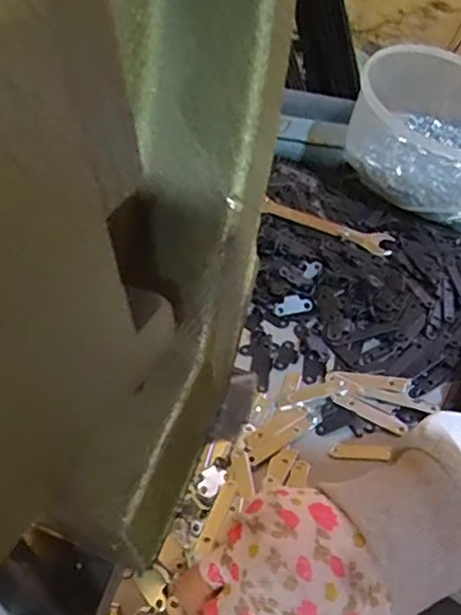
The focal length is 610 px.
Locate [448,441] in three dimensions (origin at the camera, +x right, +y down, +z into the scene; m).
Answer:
(0.105, 0.065, 0.286)

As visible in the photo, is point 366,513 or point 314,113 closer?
point 366,513

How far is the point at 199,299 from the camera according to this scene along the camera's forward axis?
0.151 metres

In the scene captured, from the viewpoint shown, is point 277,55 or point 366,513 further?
point 366,513

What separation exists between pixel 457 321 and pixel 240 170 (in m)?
0.352

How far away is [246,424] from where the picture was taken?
39.9cm

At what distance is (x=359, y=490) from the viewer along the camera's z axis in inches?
11.16

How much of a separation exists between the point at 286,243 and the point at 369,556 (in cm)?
32.1

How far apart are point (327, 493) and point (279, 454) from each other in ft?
0.310

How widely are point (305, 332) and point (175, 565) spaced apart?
19.9 cm

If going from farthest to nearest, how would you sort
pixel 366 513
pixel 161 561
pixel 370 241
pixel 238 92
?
pixel 370 241, pixel 161 561, pixel 366 513, pixel 238 92

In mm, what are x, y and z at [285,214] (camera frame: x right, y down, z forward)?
(49, -81, 553)

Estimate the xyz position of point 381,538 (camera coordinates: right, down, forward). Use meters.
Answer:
(0.066, 0.101, 0.255)

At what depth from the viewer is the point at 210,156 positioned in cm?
14.8

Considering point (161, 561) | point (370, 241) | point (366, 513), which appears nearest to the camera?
point (366, 513)

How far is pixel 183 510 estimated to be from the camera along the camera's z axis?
0.350 meters

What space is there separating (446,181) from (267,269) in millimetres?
184

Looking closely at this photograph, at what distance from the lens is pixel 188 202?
0.151m

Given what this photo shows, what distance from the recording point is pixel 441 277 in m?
0.491

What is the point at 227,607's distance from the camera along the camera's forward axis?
0.247 m

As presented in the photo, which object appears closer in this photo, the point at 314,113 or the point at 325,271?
the point at 325,271

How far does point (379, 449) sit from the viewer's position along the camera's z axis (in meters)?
0.379

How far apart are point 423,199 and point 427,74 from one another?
140mm
